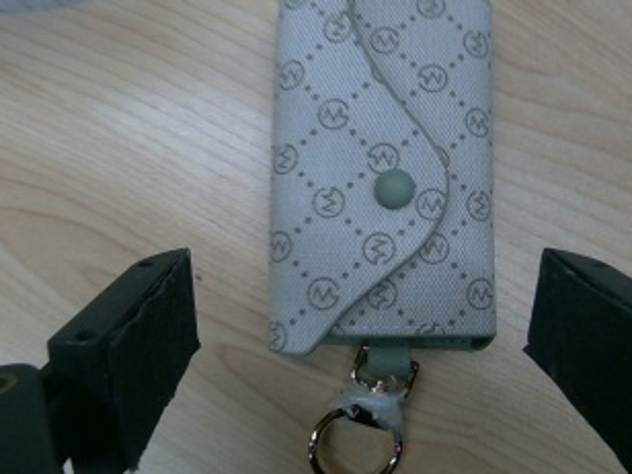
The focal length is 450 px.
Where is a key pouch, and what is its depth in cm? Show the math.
Location: (382, 173)
Endpoints: (273, 176), (491, 176)
Size in the image = 491 - 273 = 218 px
Real size ≈ 6.2 cm
Depth = focal length · real size / size in the image = 450 · 6.2 / 218 = 12.8 cm
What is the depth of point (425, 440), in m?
0.14
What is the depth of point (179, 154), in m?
0.15
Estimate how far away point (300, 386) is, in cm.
13.9
